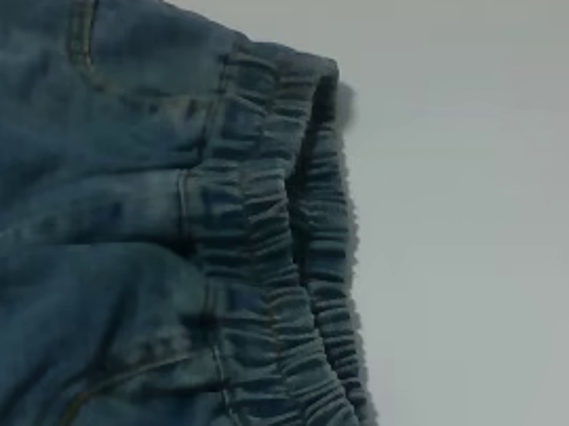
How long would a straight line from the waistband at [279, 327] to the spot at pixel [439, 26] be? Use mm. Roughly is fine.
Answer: 235
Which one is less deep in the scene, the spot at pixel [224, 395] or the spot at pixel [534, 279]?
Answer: spot at pixel [224, 395]
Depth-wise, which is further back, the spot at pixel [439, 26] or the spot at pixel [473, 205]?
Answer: spot at pixel [439, 26]
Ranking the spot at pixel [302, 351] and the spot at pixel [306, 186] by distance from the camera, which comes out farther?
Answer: spot at pixel [306, 186]
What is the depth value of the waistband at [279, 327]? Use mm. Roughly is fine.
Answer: 470
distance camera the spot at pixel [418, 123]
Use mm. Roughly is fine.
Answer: 592
